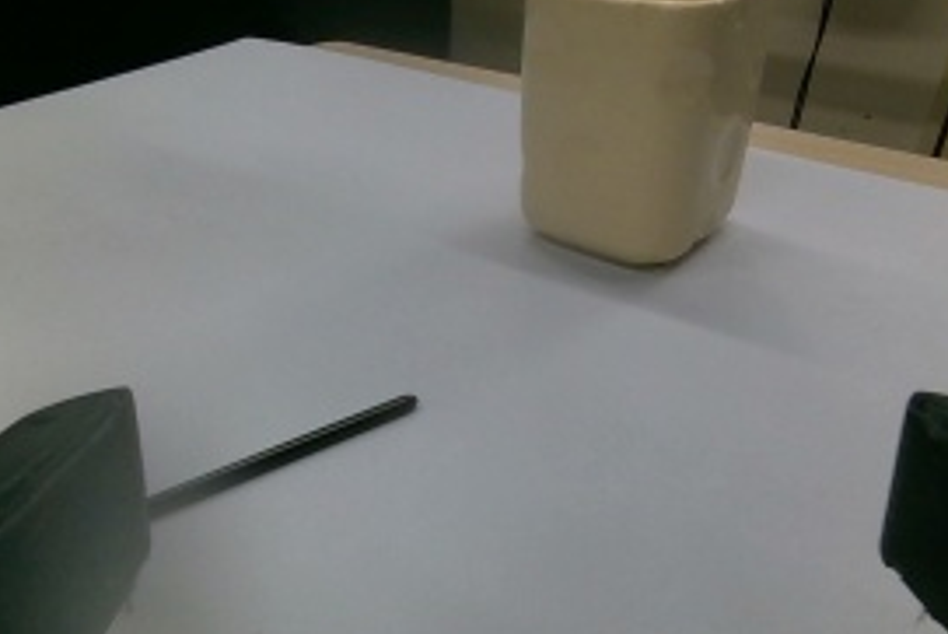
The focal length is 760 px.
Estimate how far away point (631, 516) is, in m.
0.220
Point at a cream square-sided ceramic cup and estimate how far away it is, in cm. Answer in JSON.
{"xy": [641, 40], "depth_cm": 27.5}
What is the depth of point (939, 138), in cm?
130.2
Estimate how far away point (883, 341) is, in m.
0.285
